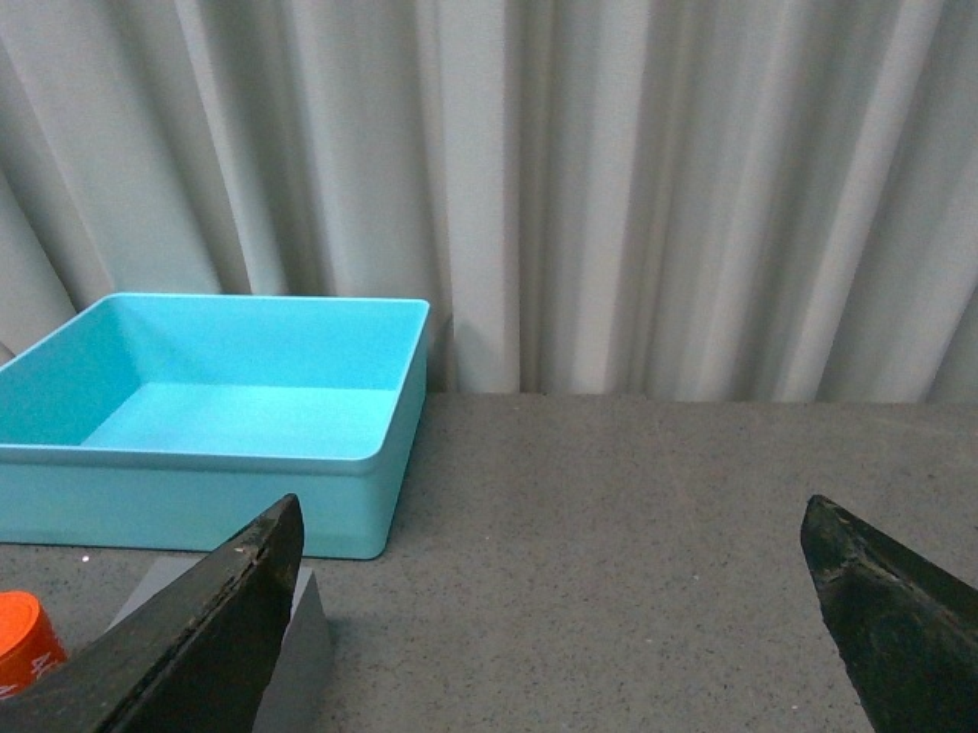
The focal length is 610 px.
Q: How much distance separates the camera from the orange cylinder at (32, 652)? Roughly is fine.
A: Roughly 30 centimeters
Q: how to center the jaws on the orange cylinder at (32, 652)? left or right, up or down, how much
Roughly is fine.
A: 23 centimeters to the left and 20 centimeters down
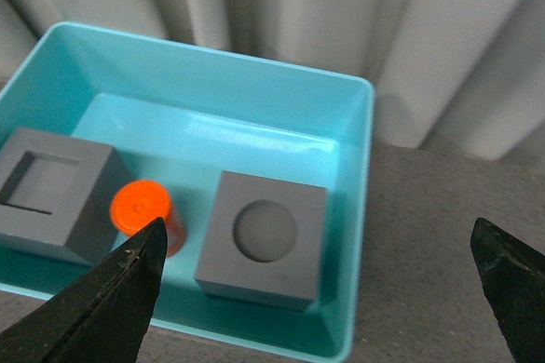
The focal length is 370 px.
Q: How much distance separates the camera from the box at (188, 112)? Roughly is fine.
A: Roughly 44 centimeters
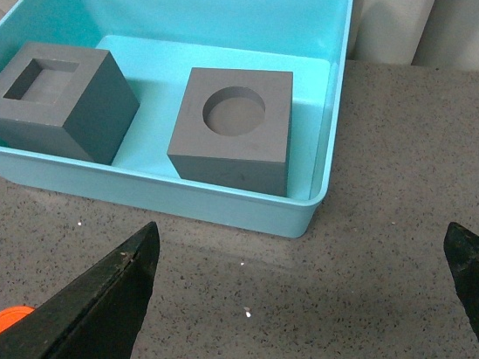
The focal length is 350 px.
Q: How much distance separates the camera from the box at (167, 20)? Roughly is fine.
A: Roughly 41 centimeters
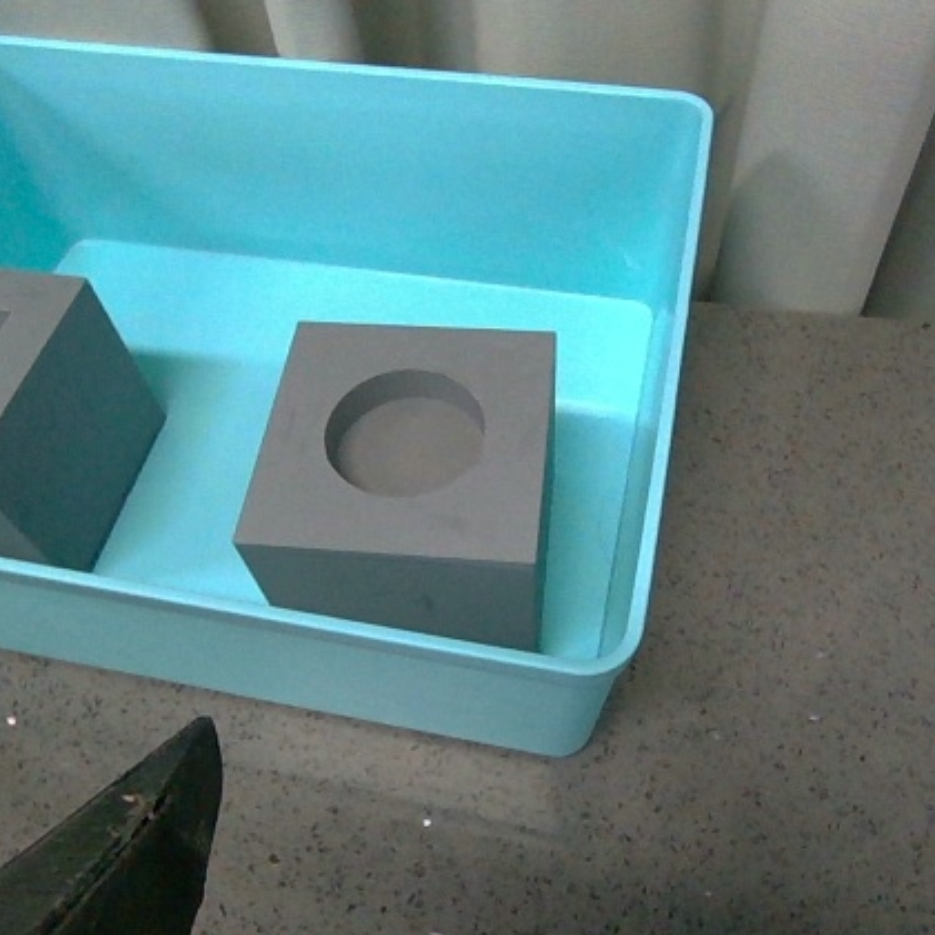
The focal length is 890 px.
Q: How much distance separates the camera from the box at (234, 200)? Roughly is fine.
A: Roughly 41 centimeters
